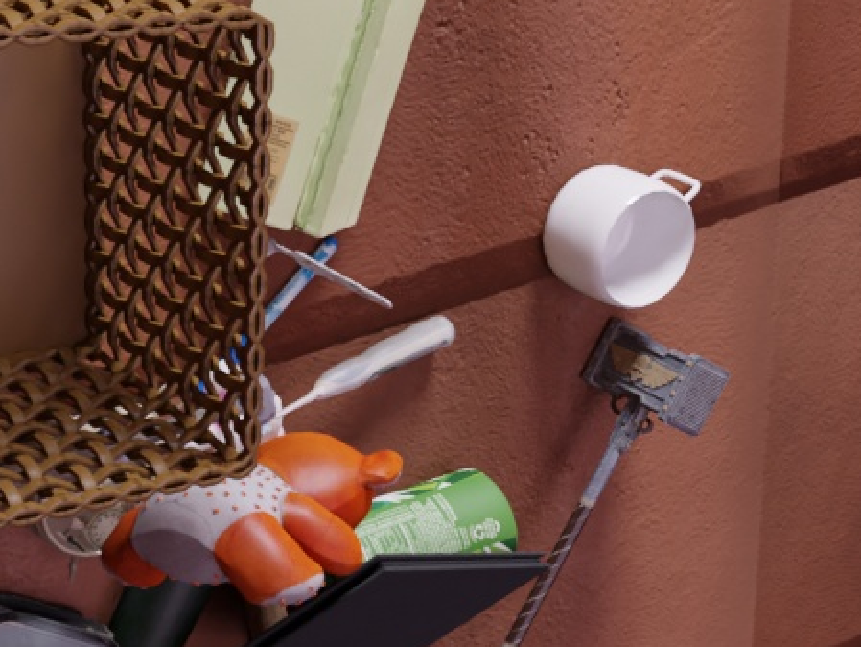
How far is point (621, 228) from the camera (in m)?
1.233
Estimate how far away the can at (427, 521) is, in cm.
126.6
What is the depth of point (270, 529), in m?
1.058
